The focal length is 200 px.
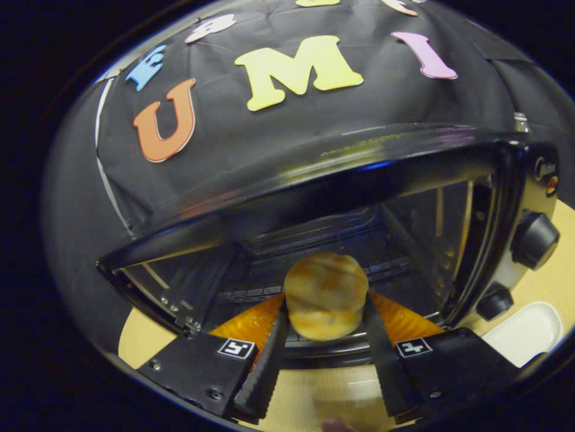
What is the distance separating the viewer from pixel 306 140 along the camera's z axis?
50.3 centimetres

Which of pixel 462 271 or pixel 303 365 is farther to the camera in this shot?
pixel 303 365

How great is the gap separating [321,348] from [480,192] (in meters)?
0.195

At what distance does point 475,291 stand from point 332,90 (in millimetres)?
597

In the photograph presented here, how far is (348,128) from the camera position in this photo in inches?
18.49

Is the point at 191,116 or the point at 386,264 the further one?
the point at 191,116

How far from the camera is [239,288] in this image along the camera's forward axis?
9.77 inches

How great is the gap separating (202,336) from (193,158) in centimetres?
60.9

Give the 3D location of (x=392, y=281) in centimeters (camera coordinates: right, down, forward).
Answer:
(11.9, 8.7, 18.6)

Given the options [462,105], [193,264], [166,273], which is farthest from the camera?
[462,105]

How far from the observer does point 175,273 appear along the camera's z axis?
0.175 meters

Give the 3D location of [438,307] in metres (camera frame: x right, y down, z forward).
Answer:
(0.129, 0.095, 0.112)

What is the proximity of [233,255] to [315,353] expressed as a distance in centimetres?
21.1

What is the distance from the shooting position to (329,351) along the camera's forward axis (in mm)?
138

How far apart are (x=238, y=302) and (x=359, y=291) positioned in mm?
176

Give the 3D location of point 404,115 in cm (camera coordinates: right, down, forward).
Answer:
(32.6, -34.6, 41.4)

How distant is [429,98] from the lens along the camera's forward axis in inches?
14.23

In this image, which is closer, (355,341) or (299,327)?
(299,327)

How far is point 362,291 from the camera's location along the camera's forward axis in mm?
116

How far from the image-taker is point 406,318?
0.080m

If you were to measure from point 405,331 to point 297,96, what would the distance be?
60.4 centimetres

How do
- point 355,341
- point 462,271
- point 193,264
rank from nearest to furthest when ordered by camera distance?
1. point 462,271
2. point 355,341
3. point 193,264

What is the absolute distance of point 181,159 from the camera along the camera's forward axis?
21.54 inches
